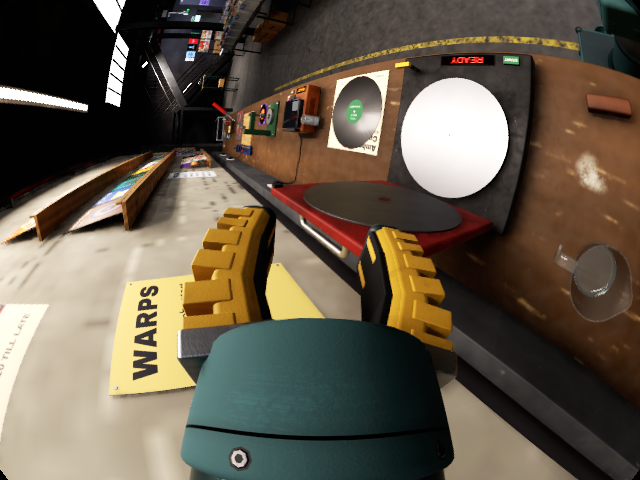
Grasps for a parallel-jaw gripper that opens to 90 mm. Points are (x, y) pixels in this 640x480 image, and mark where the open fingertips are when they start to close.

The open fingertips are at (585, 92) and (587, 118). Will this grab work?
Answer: No

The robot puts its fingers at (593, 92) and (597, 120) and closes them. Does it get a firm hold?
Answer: Yes

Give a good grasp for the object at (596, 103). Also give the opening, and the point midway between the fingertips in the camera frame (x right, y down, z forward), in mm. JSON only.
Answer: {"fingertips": [[604, 91], [610, 125]], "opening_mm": 72, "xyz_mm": [554, -254, 146]}

